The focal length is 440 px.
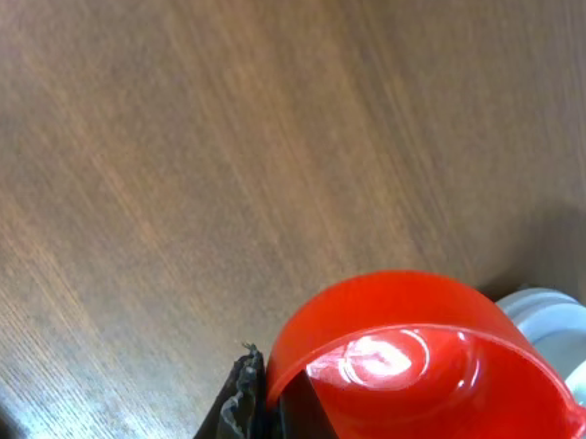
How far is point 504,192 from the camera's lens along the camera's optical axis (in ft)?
1.181

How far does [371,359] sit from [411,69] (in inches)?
9.76

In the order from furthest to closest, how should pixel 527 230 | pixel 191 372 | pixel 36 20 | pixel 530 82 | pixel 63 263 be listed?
pixel 527 230 → pixel 530 82 → pixel 191 372 → pixel 63 263 → pixel 36 20

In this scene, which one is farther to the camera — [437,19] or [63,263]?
[437,19]

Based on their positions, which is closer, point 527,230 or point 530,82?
point 530,82

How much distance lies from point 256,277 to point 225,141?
0.309 feet

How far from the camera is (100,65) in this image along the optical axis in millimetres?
239

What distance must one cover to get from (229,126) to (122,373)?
17.6 cm

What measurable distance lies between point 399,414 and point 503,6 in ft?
1.037

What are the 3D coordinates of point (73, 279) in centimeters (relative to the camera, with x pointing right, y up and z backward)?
(-13.4, -3.7, -25.9)

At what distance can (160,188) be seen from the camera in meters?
0.265

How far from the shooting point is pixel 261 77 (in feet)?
0.890

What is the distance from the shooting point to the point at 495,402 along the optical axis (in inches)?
4.16

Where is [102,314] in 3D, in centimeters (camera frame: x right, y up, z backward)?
(-12.0, -6.0, -27.0)

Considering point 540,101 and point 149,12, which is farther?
point 540,101

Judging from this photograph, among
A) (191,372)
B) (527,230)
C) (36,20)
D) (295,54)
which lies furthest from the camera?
(527,230)

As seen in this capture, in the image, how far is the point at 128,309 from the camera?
0.901 ft

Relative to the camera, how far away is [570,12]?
343 mm

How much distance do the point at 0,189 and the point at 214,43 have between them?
0.147 meters

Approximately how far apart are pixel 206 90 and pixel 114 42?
0.184 ft

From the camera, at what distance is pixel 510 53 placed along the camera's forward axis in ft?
1.088

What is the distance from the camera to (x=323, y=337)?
8.2 cm

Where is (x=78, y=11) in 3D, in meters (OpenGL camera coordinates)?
(-0.115, 0.112, -0.230)
